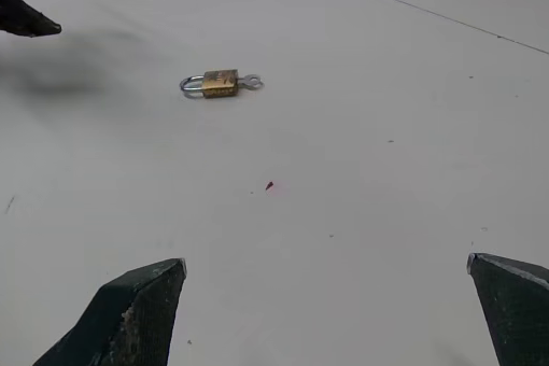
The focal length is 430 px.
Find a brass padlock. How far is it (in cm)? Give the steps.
Pixel: (217, 83)
Edges: (181, 87), (260, 80)
Span in the image = √((260 − 181)² + (87 − 80)²) = 79 px
Physical span ≈ 5.8 cm
Depth = focal length × physical span / span in the image = 430 × 5.8 / 79 = 31.6 cm
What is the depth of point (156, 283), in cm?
8.2
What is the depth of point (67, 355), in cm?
6.1
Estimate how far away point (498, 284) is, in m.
0.090
